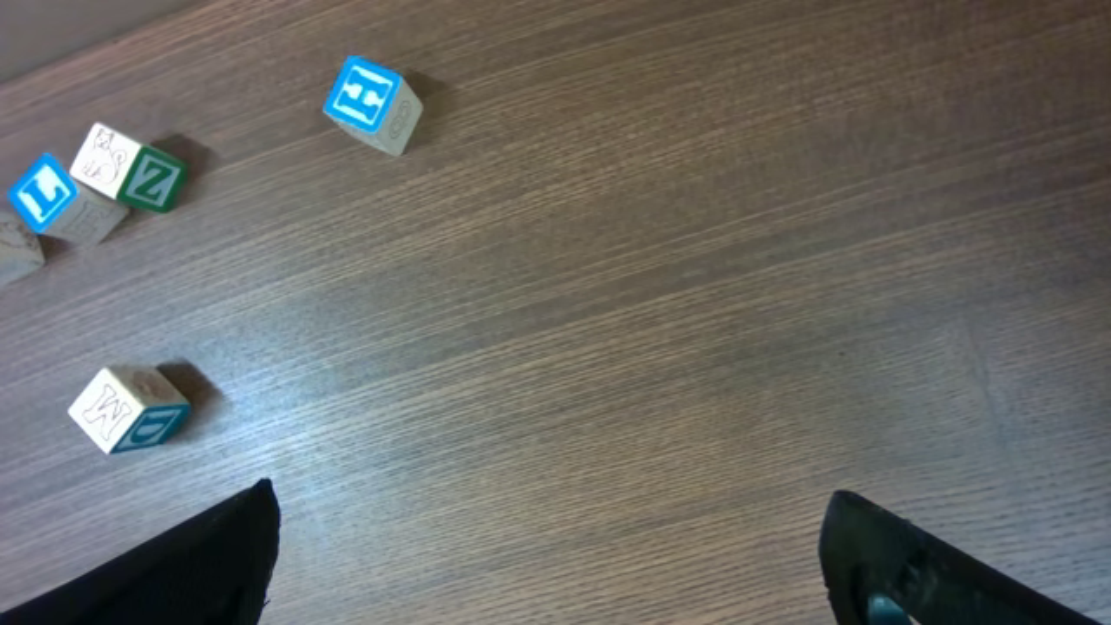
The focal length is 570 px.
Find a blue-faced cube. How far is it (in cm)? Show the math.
Position in the image: (372, 105)
Endpoints: (336, 85), (415, 124)
Size in the image = √((415 - 336)² + (124 - 85)²) = 88 px
Actual size ≈ 4.0 cm
Depth = focal length × actual size / size in the image = 570 × 4.0 / 88 = 25.9 cm
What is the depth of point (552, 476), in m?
0.262
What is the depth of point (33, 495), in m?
0.292
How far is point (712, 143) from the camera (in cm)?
27.0
